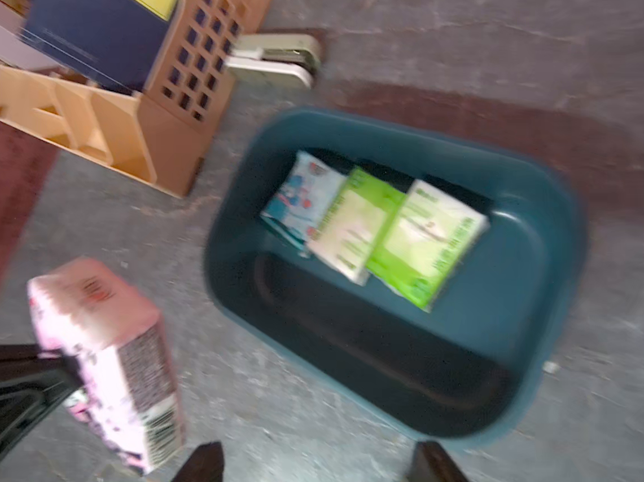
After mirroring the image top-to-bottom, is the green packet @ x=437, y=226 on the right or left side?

right

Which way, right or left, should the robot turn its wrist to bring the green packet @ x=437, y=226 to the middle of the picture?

right

